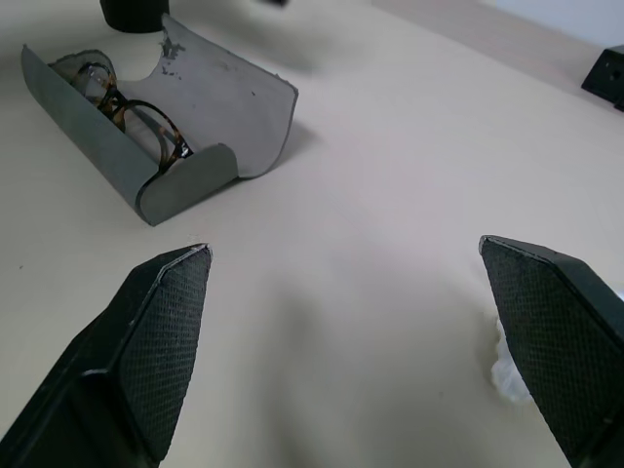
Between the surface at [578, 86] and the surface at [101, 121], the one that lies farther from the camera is the surface at [578, 86].
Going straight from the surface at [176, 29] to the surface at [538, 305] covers twenty-nine centimetres.
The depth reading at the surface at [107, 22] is thirty-seven centimetres.
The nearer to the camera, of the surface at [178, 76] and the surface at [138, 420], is the surface at [138, 420].
